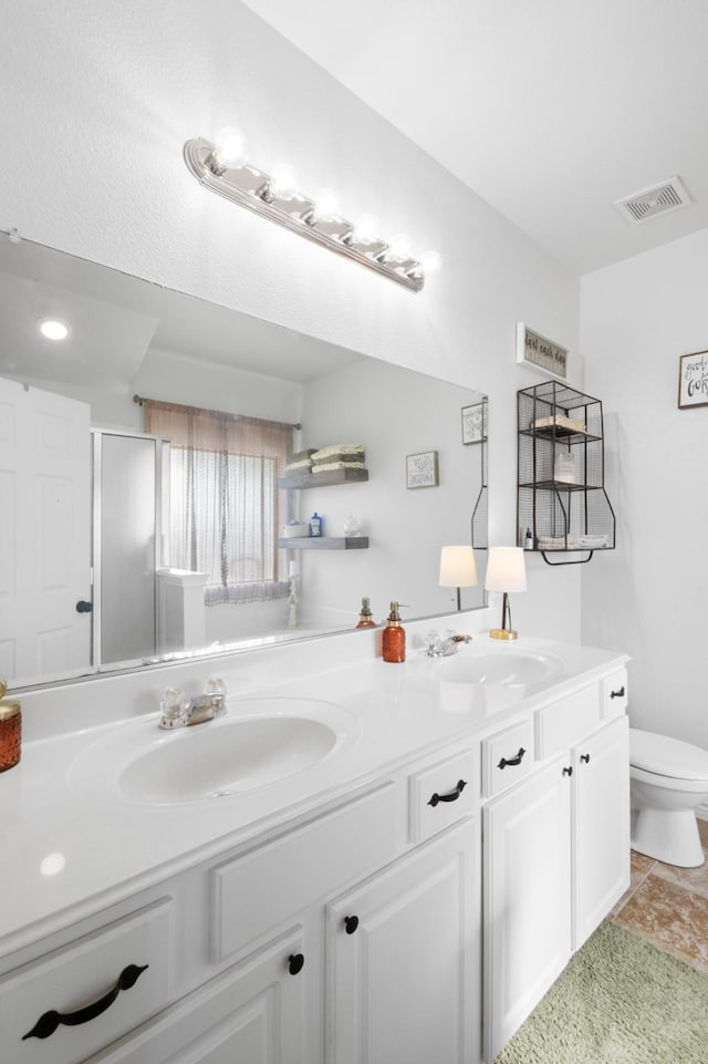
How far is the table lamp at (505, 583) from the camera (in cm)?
194.4
